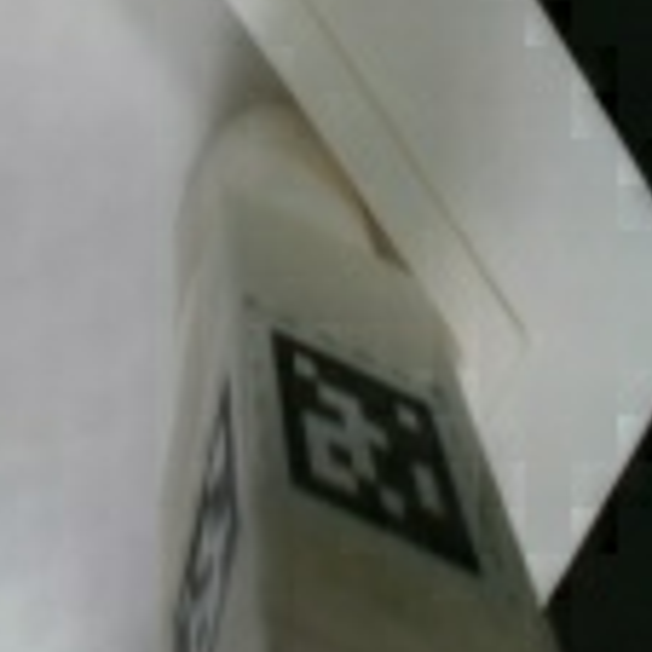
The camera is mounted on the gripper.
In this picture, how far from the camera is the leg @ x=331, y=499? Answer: 0.087 metres
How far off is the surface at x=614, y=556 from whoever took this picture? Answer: 0.183 metres
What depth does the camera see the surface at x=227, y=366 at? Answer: 0.101 metres
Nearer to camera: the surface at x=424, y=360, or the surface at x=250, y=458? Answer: the surface at x=250, y=458
